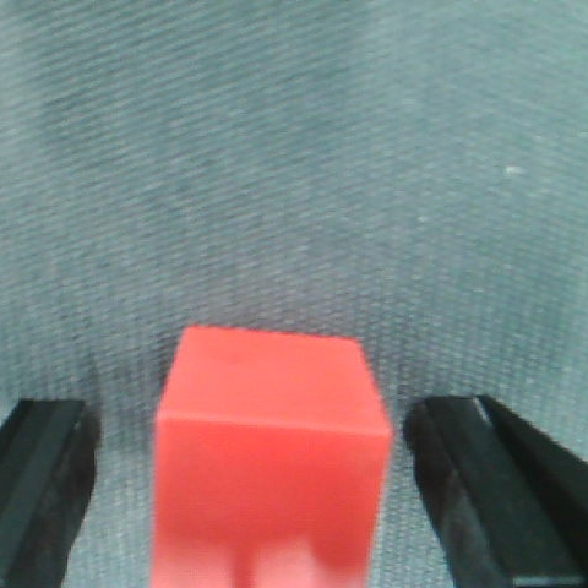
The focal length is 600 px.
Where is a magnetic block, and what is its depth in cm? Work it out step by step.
Location: (273, 429)
Endpoints: (154, 456), (386, 463)
Apparent size = sqrt((386 - 154)**2 + (463 - 456)**2) = 232 px
Physical size ~ 3.6 cm
Distance from the camera = focal length * physical size / apparent size = 600 * 3.6 / 232 = 9.3 cm
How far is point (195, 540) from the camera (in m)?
0.101
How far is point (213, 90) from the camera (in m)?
0.109
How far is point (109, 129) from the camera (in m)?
0.113
